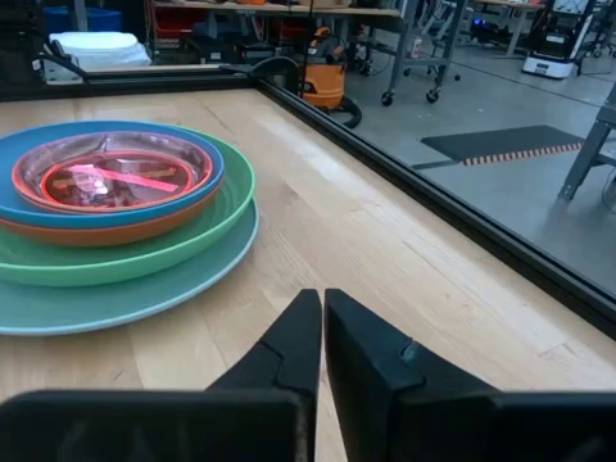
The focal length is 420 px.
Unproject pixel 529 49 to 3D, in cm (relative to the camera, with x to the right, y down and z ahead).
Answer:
(258.5, -212.9, 503.4)

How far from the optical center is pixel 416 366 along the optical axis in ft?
0.217

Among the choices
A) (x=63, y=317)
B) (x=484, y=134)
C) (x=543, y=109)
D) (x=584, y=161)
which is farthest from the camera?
(x=543, y=109)

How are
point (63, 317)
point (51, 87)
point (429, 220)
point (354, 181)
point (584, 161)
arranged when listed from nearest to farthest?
point (63, 317)
point (429, 220)
point (354, 181)
point (51, 87)
point (584, 161)

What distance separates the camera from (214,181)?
307 millimetres

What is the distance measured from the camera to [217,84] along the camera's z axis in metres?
0.682

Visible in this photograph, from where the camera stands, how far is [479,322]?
0.287m

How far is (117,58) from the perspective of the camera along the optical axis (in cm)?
176.7

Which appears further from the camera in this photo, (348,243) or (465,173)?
(465,173)

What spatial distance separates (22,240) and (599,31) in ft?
21.019

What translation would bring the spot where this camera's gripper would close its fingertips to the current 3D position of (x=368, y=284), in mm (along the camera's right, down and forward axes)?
(41, 20, 201)

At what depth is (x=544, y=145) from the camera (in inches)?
117.38

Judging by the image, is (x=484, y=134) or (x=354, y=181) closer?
(x=354, y=181)

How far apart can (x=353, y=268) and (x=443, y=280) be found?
6.9cm

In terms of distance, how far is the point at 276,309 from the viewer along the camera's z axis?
276mm

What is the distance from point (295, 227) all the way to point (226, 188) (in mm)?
69

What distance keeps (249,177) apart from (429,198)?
0.623ft

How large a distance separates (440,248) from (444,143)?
2.705 meters

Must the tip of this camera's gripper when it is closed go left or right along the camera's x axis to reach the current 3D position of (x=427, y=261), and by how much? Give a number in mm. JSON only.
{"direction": "right", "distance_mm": 94}

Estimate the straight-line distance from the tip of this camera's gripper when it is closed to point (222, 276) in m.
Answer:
0.171

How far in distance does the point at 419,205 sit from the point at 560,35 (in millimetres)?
5500

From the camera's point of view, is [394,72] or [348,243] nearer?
[348,243]

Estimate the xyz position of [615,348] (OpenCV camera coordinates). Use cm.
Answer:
(19.8, 7.6, 28.0)

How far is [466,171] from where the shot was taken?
8.220 ft

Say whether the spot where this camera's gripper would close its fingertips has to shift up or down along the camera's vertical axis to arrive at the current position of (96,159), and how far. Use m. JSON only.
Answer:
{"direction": "up", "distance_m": 0.081}

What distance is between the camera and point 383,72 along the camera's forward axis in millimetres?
4085

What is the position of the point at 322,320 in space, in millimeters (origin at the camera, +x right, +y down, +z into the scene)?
(3, 20, 93)
